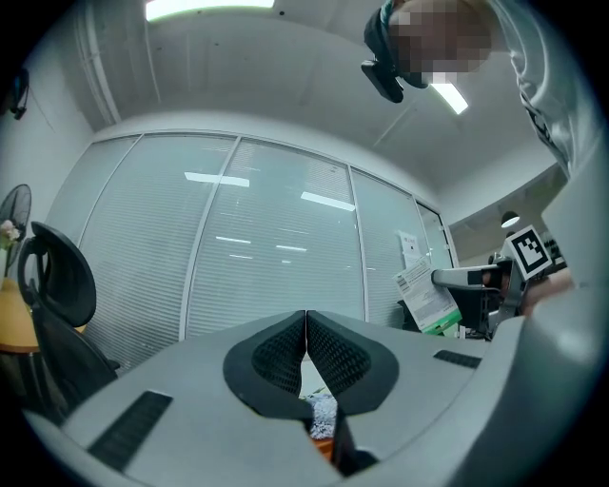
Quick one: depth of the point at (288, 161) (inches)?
48.3
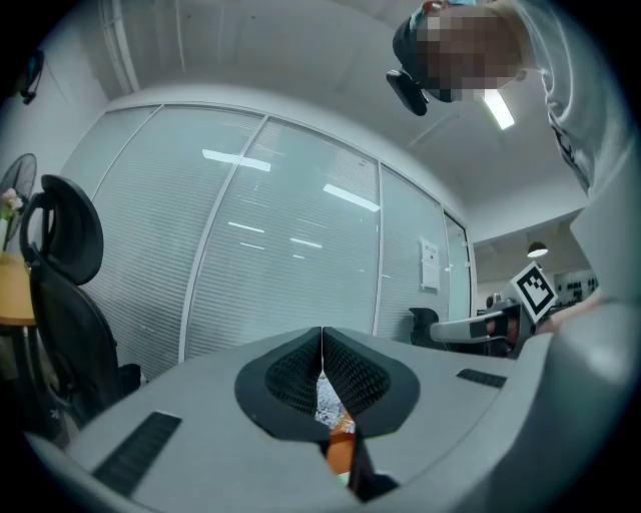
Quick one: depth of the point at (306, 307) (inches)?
34.2
